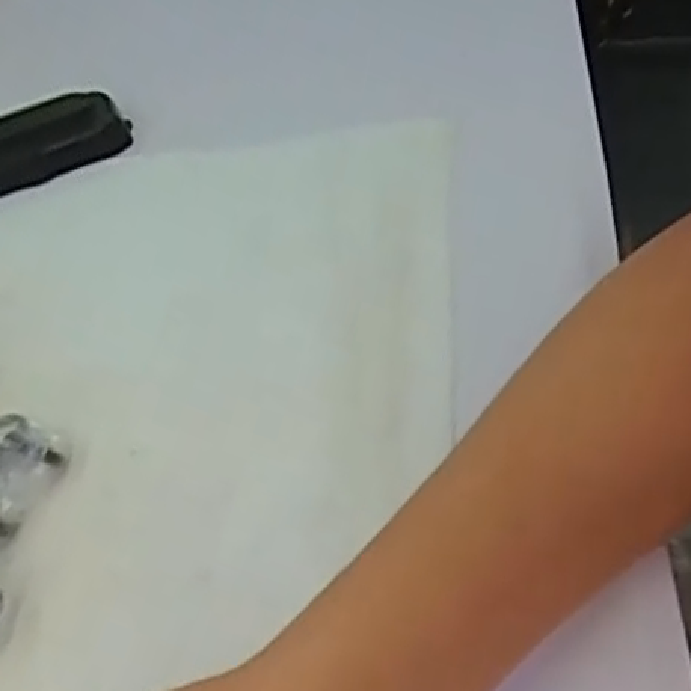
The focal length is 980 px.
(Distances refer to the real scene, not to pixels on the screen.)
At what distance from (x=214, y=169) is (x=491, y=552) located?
0.331 meters

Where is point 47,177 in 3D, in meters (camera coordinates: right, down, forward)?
(-0.164, -0.093, 0.548)

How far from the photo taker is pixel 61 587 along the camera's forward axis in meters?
0.399

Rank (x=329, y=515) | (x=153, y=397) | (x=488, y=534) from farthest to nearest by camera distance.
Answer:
1. (x=153, y=397)
2. (x=329, y=515)
3. (x=488, y=534)

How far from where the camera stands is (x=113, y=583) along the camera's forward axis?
394 millimetres

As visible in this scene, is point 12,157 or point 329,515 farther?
point 12,157

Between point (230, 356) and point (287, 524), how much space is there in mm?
92

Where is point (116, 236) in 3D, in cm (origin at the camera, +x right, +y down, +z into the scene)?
(-12.0, -5.8, 52.1)

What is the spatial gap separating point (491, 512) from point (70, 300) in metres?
0.285

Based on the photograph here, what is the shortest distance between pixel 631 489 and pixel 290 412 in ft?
0.526

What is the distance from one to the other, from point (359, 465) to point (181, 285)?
14.5 cm

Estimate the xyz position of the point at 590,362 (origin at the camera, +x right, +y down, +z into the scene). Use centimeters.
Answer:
(7.9, 0.6, 31.3)

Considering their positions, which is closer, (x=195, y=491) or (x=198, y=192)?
(x=195, y=491)

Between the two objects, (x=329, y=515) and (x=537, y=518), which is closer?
(x=537, y=518)

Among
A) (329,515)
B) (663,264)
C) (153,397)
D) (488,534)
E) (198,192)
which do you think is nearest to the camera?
(488,534)

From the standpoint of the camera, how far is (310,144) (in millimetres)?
530

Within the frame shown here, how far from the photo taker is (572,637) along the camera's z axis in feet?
1.065

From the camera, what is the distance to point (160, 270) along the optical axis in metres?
0.500

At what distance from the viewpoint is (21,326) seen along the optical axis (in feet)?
1.618

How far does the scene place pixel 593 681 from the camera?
322 millimetres

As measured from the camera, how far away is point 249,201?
20.69 inches

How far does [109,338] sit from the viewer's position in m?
0.479

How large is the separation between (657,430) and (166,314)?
0.821 feet
